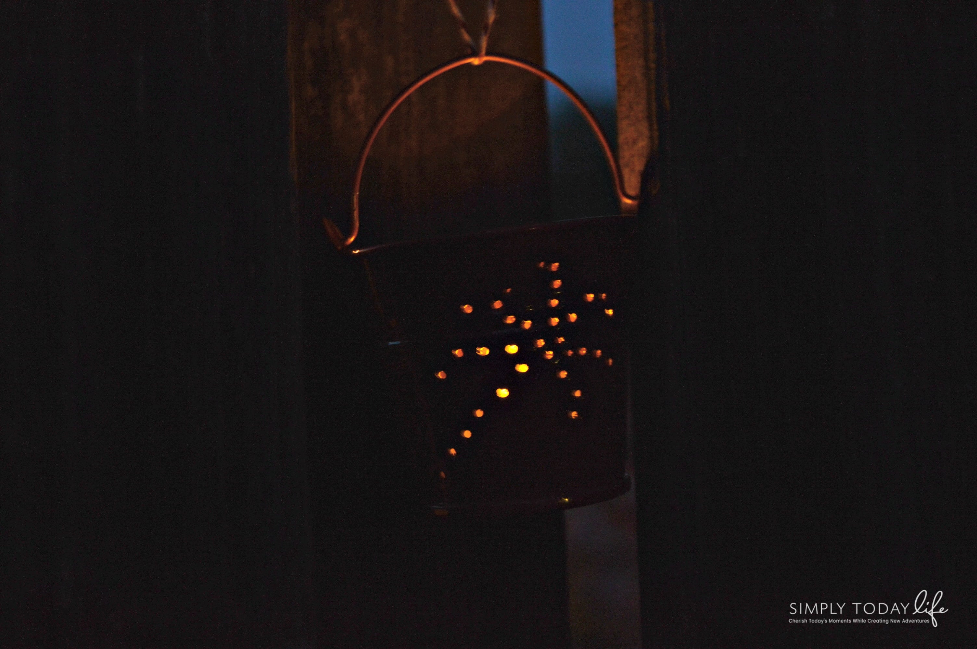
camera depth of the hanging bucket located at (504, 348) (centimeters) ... 33
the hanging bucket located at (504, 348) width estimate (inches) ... 4
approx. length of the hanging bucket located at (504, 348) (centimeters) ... 20
